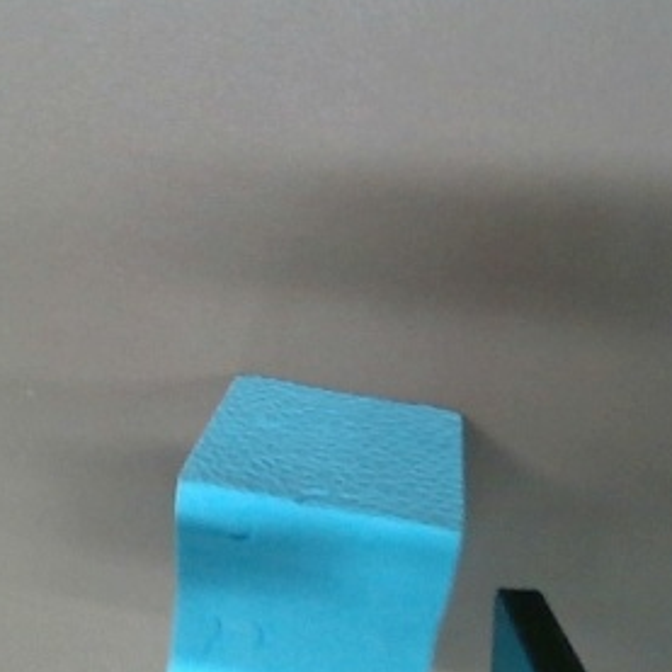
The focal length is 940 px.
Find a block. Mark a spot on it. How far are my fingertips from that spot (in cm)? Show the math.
Where the fingertips would meet: at (225, 610), depth ≈ 16.4 cm
Block: at (321, 496), depth ≈ 19.9 cm
Ahead = object depth - fingertip depth = 19.9 - 16.4 = 3.5 cm
Right of the fingertips ≈ 1.8 cm
Down from the fingertips ≈ -1.2 cm
Distance = sqrt(ahead^2 + right^2 + down^2) = sqrt(3.5^2 + 1.8^2 + (-1.2)^2) = 4.1 cm
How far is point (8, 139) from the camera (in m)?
0.243
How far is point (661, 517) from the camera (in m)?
0.244
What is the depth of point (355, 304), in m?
0.241
